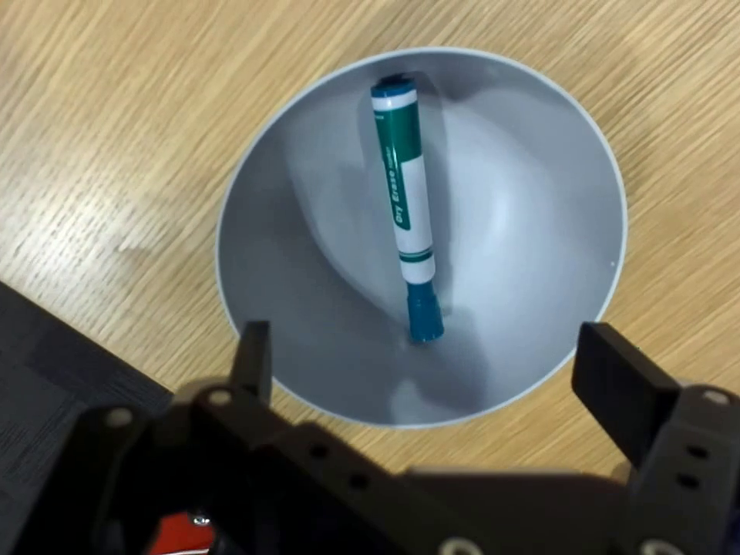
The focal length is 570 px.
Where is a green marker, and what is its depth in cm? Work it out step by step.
Location: (411, 193)
Edge pixels: (391, 212), (429, 206)
Apparent size = sqrt((429 - 391)^2 + (212 - 206)^2) = 38 px
Actual size ≈ 1.7 cm
Distance from the camera = focal length * actual size / apparent size = 570 * 1.7 / 38 = 25.5 cm
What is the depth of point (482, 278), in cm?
30.5
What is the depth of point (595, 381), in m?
0.148
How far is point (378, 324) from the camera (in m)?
0.314
